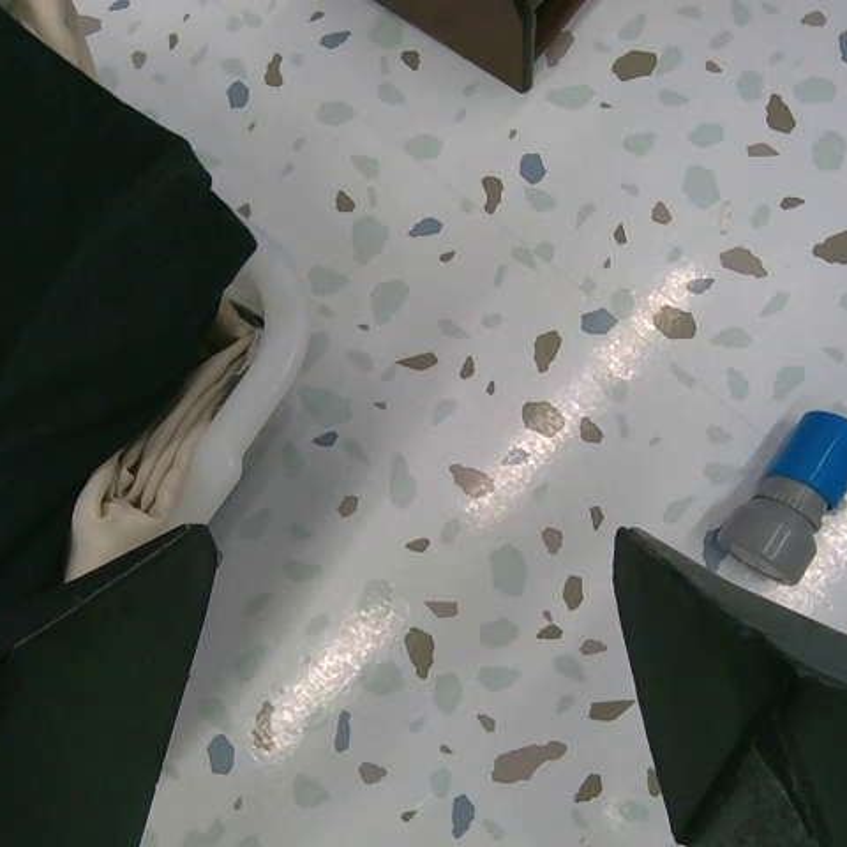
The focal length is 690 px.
Operator: To move the black cloth at (x=59, y=254) farther from the frame's centre, would a left or right pan of the camera help?
Robot: Right
Operator: Which half of the photo should I crop off to keep the part of the black cloth at (x=59, y=254), left or right?
Robot: Right
